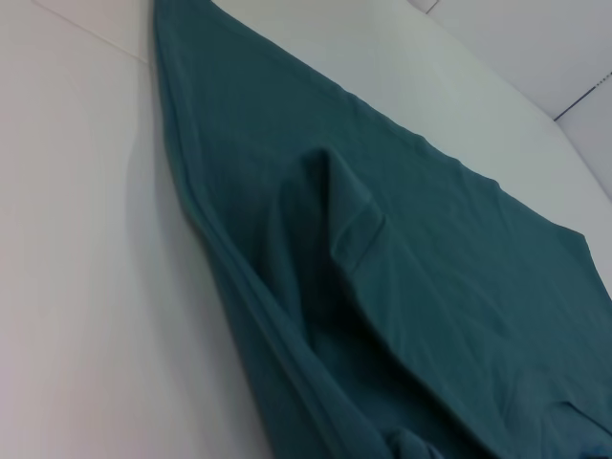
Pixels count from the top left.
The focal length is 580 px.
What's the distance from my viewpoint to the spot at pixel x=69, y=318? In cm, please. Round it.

about 20 centimeters

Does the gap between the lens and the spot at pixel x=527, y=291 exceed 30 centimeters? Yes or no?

yes

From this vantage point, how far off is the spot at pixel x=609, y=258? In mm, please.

about 763 millimeters

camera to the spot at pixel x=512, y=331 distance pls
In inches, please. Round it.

about 16 inches

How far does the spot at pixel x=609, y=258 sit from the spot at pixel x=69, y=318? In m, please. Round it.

about 0.74 meters

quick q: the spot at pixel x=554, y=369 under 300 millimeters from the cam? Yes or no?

no

